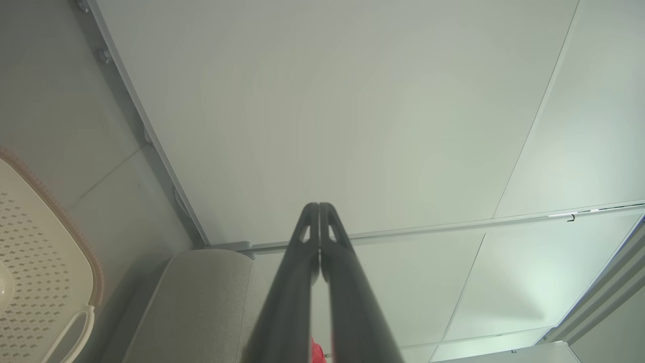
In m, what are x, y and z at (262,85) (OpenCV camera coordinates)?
(-0.155, -0.239, 0.653)

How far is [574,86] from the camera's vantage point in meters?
0.670

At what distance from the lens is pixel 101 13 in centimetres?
54.0

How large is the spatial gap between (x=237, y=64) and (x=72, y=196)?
467 mm

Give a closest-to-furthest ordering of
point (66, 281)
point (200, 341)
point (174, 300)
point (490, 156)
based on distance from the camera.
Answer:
point (66, 281)
point (200, 341)
point (174, 300)
point (490, 156)

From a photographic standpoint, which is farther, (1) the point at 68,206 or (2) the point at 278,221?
(2) the point at 278,221

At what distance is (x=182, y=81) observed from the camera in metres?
0.638

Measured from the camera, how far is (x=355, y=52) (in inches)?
24.16

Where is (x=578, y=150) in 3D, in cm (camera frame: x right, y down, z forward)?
(86.7, -8.5, 79.7)

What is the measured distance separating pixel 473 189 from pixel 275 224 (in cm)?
73.2

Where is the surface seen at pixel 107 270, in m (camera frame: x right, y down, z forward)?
(-0.507, 0.224, 0.570)

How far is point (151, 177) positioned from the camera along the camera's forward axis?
0.783 metres

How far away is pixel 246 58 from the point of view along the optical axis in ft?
2.014

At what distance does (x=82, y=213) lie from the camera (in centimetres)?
52.6

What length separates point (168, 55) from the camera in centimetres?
60.1

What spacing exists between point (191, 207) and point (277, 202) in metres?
0.309

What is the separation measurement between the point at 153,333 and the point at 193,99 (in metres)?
0.552

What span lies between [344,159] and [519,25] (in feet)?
1.843

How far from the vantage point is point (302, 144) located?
0.758 m

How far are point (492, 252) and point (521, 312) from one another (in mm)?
756

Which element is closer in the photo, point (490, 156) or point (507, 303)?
point (490, 156)

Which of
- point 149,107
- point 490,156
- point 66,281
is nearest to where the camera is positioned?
point 66,281
